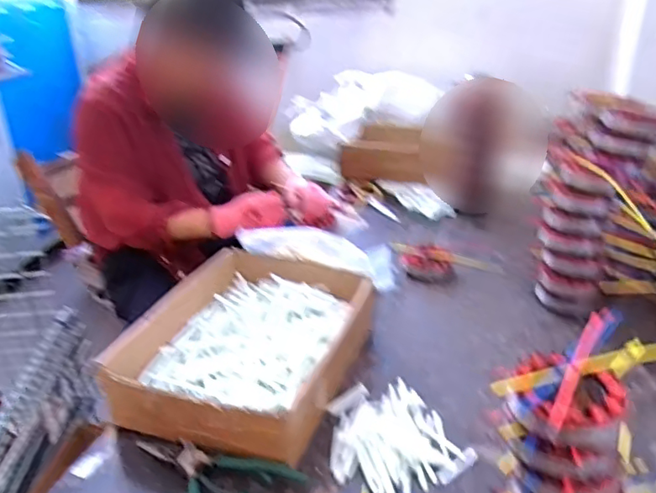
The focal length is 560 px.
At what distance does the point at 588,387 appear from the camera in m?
0.459

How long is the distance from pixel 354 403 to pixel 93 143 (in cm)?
75.0

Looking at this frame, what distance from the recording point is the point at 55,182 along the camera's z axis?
152.0cm

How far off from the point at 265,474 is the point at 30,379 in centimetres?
73.7

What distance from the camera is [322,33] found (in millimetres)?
1947

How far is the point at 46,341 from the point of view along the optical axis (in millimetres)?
1187

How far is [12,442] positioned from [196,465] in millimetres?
569

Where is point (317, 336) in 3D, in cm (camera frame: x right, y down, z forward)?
(-1.5, 12.0, 75.0)

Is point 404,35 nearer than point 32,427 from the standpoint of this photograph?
No

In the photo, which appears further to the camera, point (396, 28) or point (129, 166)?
point (396, 28)

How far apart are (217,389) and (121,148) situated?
606mm

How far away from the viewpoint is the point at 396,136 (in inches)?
58.64

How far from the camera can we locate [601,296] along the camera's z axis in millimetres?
859

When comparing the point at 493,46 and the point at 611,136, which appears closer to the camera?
the point at 611,136

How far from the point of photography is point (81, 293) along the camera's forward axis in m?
1.309

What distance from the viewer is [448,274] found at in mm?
974

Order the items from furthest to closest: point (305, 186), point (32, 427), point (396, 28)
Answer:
point (396, 28) → point (305, 186) → point (32, 427)

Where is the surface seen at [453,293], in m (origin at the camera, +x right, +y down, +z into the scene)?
(0.210, 0.078, 0.942)

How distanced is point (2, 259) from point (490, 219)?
1096mm

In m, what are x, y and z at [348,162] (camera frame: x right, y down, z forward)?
(0.048, -0.201, 1.350)

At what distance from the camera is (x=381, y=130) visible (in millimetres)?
1486

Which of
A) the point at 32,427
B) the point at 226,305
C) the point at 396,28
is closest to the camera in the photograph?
the point at 226,305

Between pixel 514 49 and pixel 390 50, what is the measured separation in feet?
1.485
